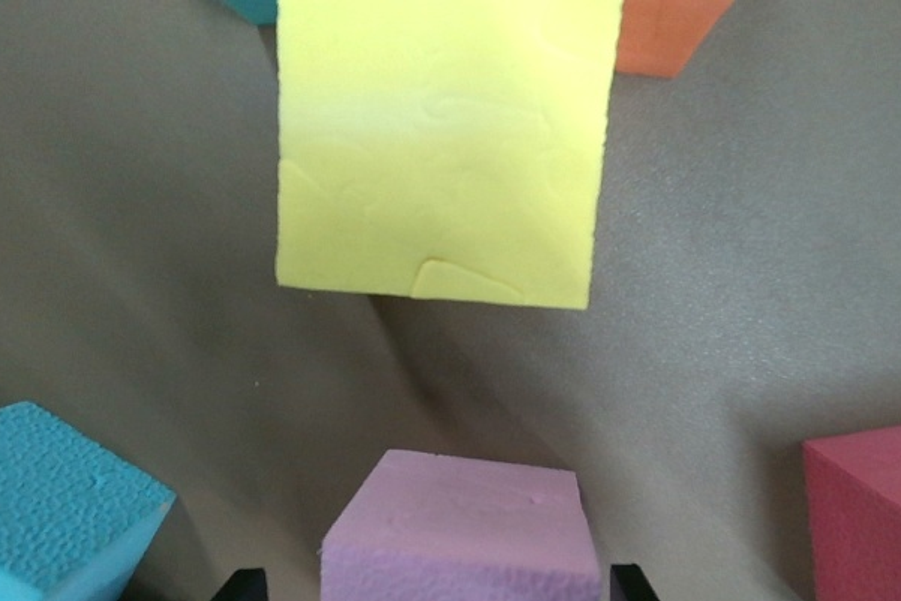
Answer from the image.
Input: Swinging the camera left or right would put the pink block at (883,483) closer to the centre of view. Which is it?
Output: right
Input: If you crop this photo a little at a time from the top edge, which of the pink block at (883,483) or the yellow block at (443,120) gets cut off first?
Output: the yellow block
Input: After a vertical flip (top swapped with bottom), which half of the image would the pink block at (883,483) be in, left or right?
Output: right
